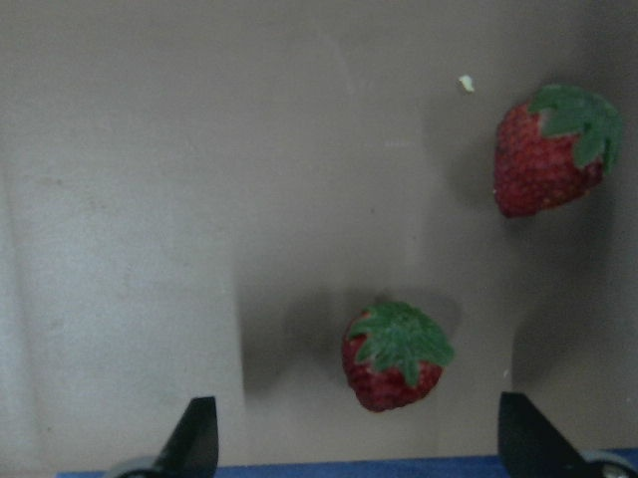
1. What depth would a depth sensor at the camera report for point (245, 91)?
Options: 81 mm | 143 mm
143 mm
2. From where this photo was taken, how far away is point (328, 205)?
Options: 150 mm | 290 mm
150 mm
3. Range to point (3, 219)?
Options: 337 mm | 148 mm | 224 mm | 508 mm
148 mm
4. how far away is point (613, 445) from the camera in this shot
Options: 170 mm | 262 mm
170 mm
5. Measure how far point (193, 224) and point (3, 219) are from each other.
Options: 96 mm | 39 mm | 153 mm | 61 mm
61 mm
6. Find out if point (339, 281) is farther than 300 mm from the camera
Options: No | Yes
No
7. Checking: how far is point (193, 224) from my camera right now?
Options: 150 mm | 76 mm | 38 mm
150 mm
